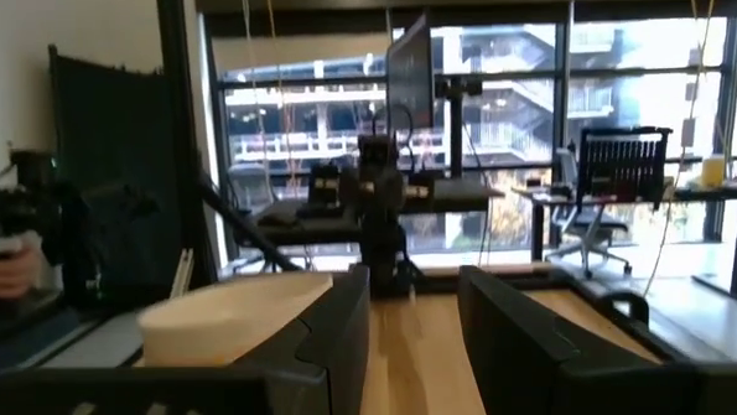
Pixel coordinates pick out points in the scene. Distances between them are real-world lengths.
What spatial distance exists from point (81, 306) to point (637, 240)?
398.0 centimetres

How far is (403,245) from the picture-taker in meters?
0.768

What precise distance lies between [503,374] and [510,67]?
13.344 feet

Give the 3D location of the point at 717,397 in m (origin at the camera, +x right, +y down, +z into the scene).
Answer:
(0.031, 0.017, 0.034)

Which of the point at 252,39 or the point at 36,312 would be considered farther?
the point at 252,39

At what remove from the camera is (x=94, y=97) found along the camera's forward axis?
2970 mm

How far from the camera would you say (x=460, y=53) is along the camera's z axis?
12.114 ft

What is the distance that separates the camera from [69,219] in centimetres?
75.6

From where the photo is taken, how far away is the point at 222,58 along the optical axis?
3.643 m

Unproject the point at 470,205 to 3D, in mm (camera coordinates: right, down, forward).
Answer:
(298, -7, 1166)

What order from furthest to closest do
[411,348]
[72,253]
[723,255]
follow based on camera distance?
[723,255] > [72,253] > [411,348]

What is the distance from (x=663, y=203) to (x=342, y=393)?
9.262 feet

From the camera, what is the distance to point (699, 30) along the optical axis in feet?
11.638

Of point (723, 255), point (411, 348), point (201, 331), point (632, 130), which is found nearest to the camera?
point (201, 331)

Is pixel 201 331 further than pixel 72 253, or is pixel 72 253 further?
pixel 72 253

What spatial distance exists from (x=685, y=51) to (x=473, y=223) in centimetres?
251.4

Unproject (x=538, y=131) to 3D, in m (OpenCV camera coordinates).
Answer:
(1.631, -0.724, 3.811)

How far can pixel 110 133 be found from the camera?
3000 millimetres

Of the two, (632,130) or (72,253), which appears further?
(632,130)

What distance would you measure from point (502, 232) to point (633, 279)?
42.59 inches

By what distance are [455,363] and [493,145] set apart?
11.770 feet

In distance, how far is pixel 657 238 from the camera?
345.0 centimetres

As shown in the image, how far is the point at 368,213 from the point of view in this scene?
0.739 metres
